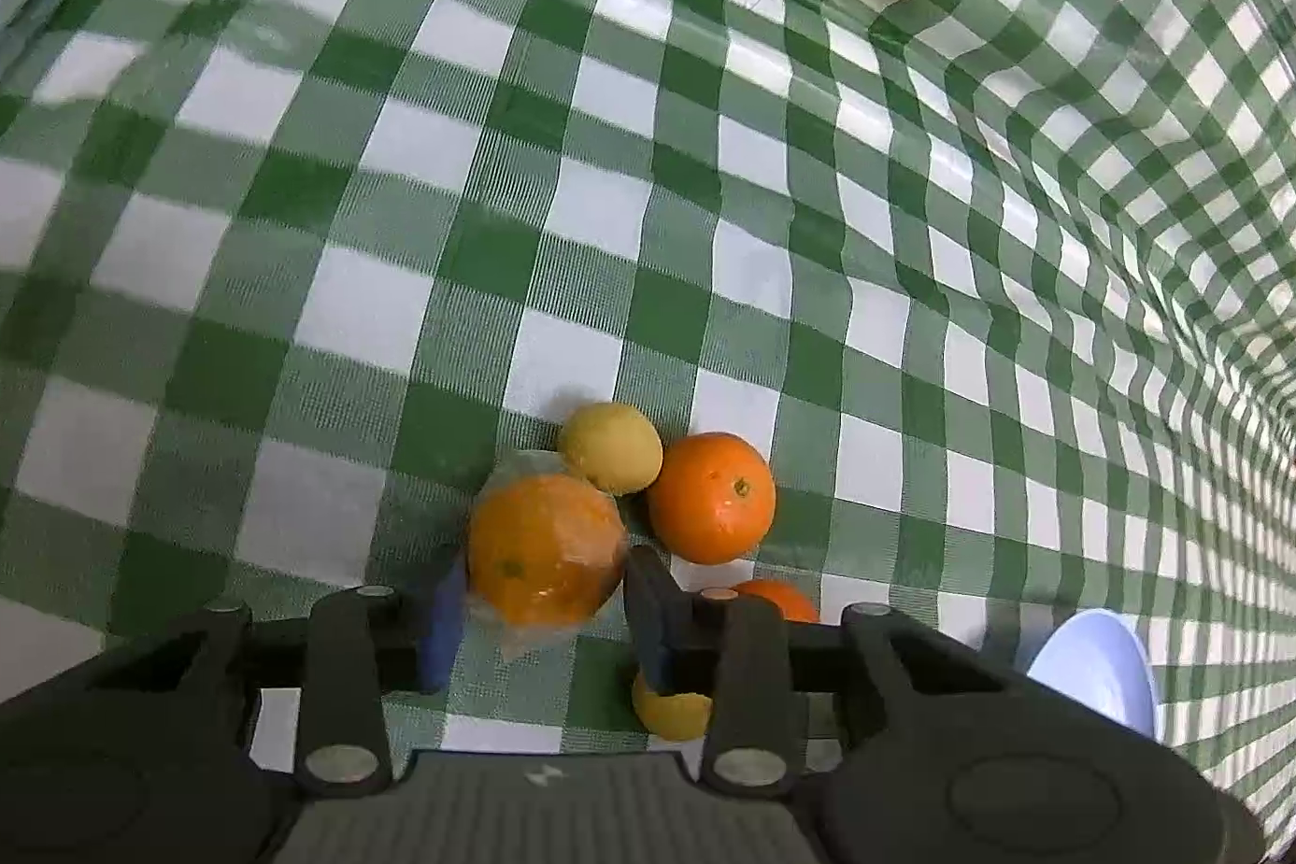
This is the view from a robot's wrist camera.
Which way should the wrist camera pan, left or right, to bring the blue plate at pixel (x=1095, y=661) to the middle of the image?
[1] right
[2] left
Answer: [1]
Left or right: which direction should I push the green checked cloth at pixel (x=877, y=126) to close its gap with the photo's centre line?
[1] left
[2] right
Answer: [1]
